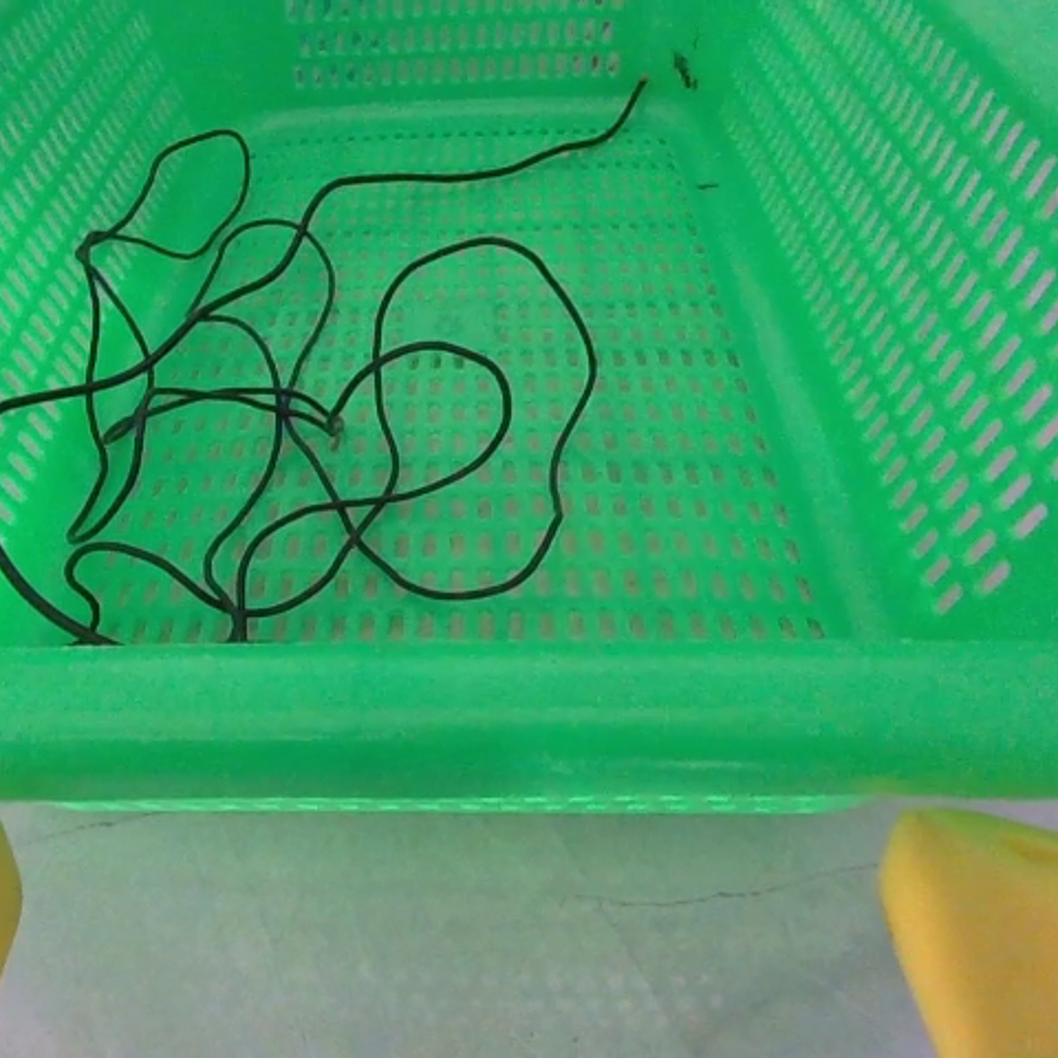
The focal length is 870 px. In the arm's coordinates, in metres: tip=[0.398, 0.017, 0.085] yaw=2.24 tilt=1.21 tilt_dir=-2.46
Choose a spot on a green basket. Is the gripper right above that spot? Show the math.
Green basket: pixel (851, 254)
Spot straight below the gripper: (446, 858)
Error right in the picture ≈ 0.107 m
Error up in the picture ≈ 0.169 m
Picture right, in the arm's axes = (cos(yaw), sin(yaw)) = (cos(2.24), sin(2.24)) = (-0.620, 0.784)
Picture up, in the arm's axes = (-sin(yaw), cos(yaw)) = (-0.784, -0.620)
Move = error right × picture right + error up × picture up = 0.107 × (-0.620, 0.784) + 0.169 × (-0.784, -0.620) = (-0.199, -0.021) m
New position = tip + move = (0.398, 0.017) + (-0.199, -0.021) = (0.199, -0.004) m
Length of the move = √((-0.199)² + (-0.021)²) = 0.200 m
Lined up (within 0.02 m)? 0.200 ≥ 0.02, so no
